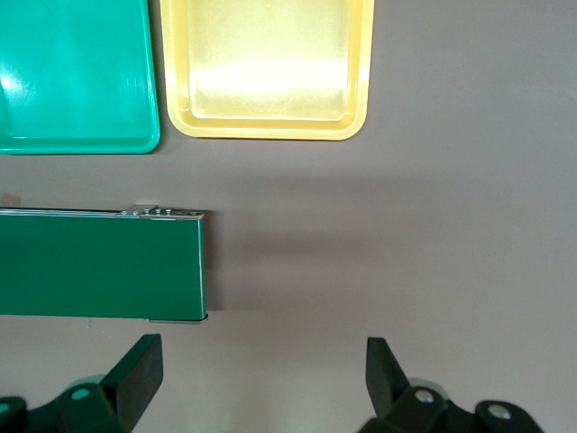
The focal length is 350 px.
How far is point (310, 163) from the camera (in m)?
0.505
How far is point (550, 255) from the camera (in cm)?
53.7
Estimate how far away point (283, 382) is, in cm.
60.3
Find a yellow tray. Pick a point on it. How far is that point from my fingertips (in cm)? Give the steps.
Where the fingertips would meet: at (267, 345), depth ≈ 16.4 cm
Yellow tray: at (257, 68), depth ≈ 47.2 cm
Forward = object depth - fingertip depth = 47.2 - 16.4 = 30.8 cm
Right of the fingertips ≈ -3.4 cm
Down from the fingertips ≈ -26.3 cm
Straight-line distance = √(forward² + right² + down²) = √(30.8² + (-3.4)² + (-26.3)²) = 40.6 cm
